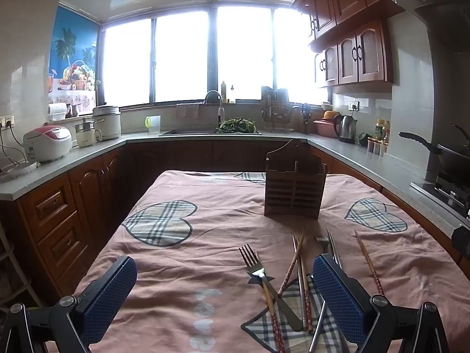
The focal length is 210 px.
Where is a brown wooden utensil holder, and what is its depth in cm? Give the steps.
Position in the image: (294, 184)
Opposite edges: (292, 215), (297, 139)
Apparent span = √((297 - 292)² + (215 - 139)²) = 76 px
True span ≈ 19.1 cm
Depth = focal length · true span / apparent span = 210 · 19.1 / 76 = 52.8 cm
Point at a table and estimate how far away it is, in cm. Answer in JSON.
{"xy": [171, 279], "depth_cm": 31.6}
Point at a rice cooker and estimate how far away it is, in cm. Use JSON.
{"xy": [47, 142], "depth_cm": 89.3}
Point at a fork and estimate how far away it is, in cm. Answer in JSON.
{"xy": [255, 268], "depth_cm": 33.9}
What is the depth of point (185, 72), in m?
2.02
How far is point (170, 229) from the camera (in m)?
0.45
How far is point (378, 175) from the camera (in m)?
0.68
